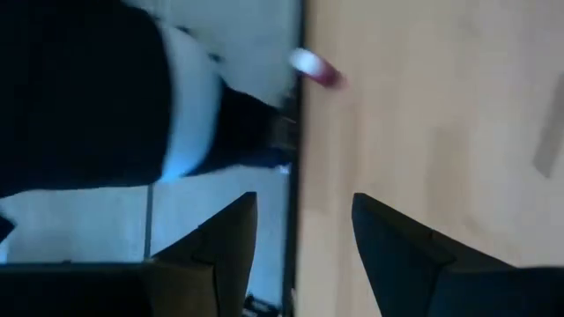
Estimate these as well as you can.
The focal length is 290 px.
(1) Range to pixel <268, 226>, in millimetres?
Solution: Close to 1523 mm.
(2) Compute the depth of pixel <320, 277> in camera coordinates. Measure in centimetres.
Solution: It's 46.0 cm away.
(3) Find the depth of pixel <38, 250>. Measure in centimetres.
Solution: I'd estimate 305.0 cm.
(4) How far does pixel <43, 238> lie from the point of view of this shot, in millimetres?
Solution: Roughly 3026 mm from the viewpoint.
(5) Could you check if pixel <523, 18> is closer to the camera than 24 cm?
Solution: No.
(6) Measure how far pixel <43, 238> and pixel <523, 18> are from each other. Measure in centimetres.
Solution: 403.0 cm or so.
